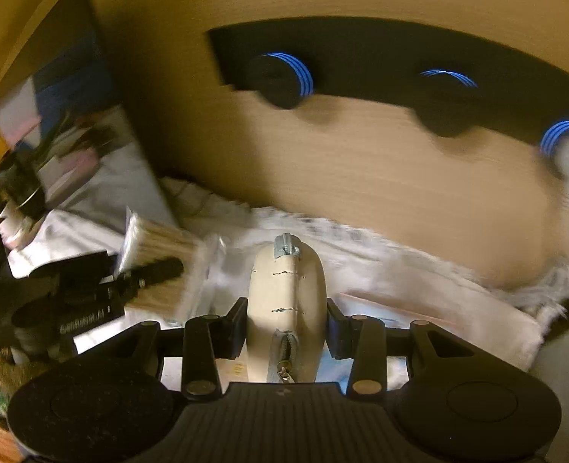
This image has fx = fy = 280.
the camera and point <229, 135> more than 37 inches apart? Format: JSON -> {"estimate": false}
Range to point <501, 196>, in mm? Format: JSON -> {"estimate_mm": 254}
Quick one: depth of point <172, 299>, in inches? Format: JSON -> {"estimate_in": 8.4}
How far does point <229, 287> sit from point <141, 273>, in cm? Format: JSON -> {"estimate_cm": 29.2}
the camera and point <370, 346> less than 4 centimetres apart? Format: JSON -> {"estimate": false}
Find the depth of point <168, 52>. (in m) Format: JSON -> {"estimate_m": 0.287}
